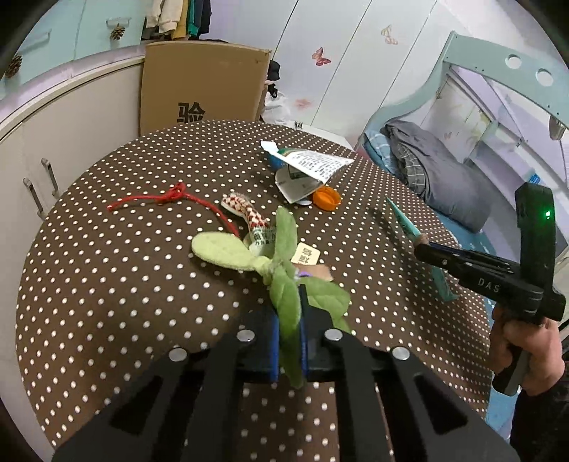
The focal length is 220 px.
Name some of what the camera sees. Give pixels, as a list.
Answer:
- leaf toy (281,270)

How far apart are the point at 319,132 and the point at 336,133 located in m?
0.173

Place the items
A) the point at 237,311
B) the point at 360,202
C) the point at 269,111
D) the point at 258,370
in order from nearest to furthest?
the point at 258,370, the point at 237,311, the point at 360,202, the point at 269,111

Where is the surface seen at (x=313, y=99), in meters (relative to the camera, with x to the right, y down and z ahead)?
(0.182, -0.910, 1.232)

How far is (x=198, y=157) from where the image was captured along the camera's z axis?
0.229 m

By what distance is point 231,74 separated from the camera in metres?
0.545

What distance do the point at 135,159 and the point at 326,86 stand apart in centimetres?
138.1

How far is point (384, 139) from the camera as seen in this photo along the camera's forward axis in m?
1.289

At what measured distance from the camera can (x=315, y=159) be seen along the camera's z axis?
19.9 cm

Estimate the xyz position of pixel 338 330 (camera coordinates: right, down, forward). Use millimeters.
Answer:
(20, 37, 79)

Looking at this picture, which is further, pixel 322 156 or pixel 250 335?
pixel 322 156

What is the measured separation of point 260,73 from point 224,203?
2.034 ft

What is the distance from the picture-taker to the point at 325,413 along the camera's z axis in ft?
0.336

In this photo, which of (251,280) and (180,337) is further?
(251,280)

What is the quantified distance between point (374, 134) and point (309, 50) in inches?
28.93

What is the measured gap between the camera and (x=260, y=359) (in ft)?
0.219

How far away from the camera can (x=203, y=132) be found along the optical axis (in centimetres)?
27.3

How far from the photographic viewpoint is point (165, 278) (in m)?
0.131
